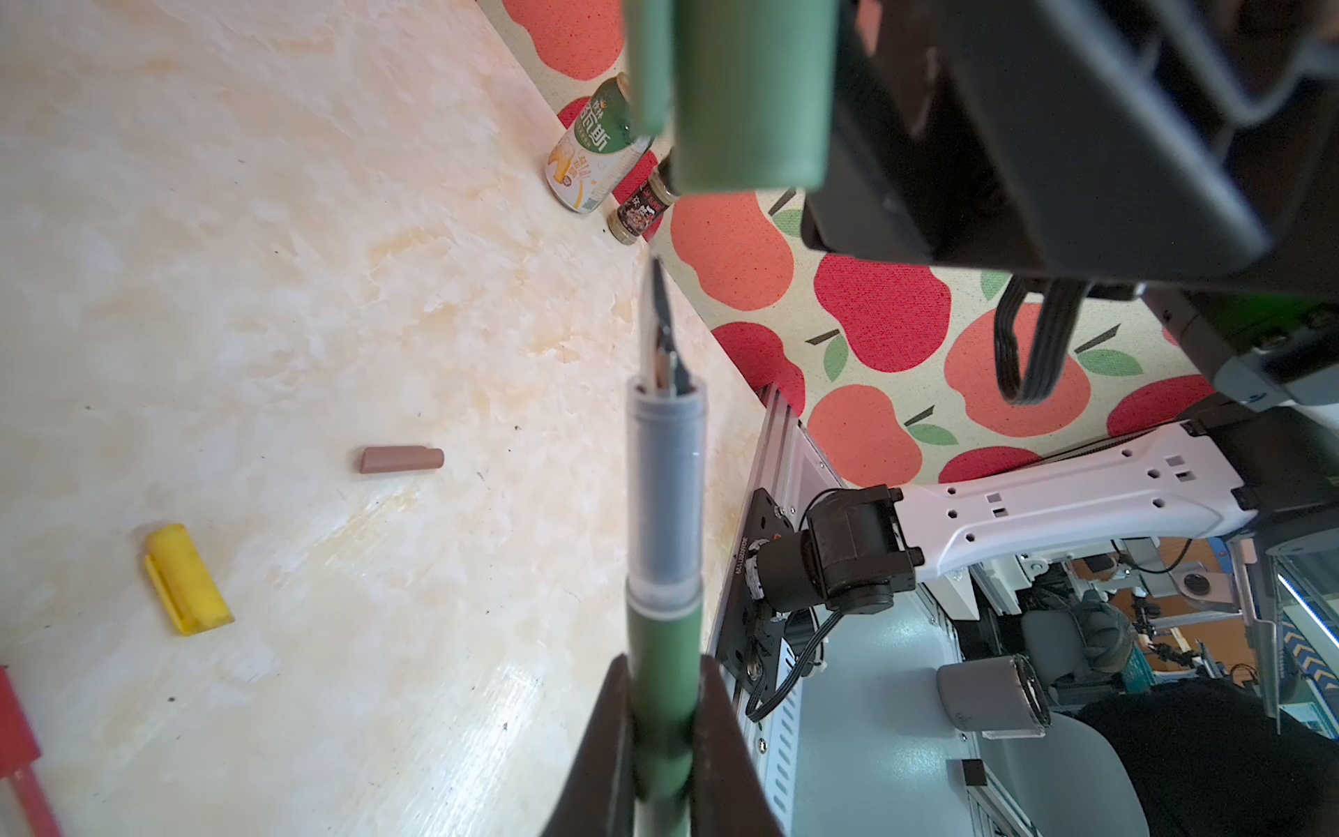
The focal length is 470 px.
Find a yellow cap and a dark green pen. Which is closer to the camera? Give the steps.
Yellow cap: pixel (187, 579), depth ≈ 17.7 cm
Dark green pen: pixel (665, 500), depth ≈ 6.2 cm
Comparison: 6.2 < 17.7
Closer: dark green pen
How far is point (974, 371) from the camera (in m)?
0.606
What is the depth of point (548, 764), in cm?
25.4
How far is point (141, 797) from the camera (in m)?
0.156
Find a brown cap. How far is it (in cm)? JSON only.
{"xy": [401, 460], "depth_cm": 25.3}
